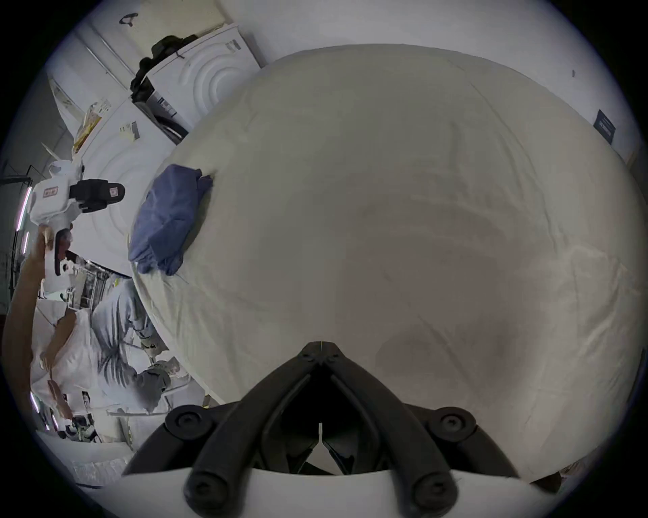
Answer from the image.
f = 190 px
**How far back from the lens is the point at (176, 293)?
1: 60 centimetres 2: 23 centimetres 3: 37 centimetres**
2

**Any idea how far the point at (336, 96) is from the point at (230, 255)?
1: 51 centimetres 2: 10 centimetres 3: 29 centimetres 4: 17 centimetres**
3

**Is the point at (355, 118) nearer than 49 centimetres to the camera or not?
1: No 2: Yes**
2

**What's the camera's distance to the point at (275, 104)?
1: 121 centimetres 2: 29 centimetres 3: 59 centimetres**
2

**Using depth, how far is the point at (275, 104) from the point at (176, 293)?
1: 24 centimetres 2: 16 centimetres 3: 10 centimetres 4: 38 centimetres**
4

